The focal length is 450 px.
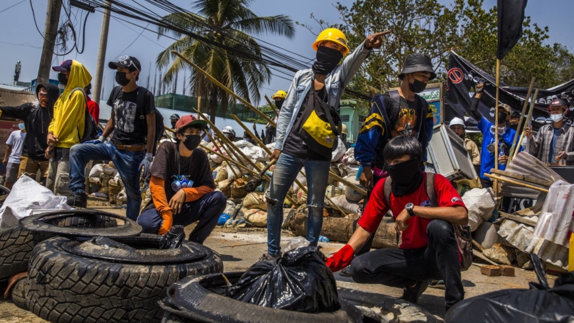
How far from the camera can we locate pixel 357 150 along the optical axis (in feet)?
12.3

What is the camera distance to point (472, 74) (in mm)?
9031

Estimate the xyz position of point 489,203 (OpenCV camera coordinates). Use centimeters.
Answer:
(231, 48, 514)

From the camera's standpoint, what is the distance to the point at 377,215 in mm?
2891

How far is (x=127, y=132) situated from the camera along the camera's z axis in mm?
4594

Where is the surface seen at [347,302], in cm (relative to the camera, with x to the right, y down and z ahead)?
(28, 64, 206)

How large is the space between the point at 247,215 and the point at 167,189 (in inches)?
125

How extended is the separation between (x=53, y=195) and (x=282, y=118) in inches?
80.1

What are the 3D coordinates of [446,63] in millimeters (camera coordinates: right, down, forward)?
(5665, -3495, 16000)

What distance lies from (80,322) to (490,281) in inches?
132

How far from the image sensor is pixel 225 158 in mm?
7234

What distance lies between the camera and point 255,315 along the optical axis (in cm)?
158

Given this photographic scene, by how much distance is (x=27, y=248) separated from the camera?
115 inches

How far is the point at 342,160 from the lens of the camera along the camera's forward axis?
845cm

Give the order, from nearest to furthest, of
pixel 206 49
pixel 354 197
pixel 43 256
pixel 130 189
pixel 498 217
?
pixel 43 256
pixel 130 189
pixel 498 217
pixel 354 197
pixel 206 49

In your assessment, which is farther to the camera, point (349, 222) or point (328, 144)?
point (349, 222)

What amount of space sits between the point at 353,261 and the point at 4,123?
47.2 ft

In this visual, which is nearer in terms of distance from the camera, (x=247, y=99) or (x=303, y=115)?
(x=303, y=115)

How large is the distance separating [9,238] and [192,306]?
6.33 ft

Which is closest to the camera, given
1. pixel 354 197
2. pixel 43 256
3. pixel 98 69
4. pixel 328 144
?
pixel 43 256

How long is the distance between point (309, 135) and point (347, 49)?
95cm

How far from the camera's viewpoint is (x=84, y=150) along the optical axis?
448 centimetres

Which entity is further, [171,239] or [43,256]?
[171,239]
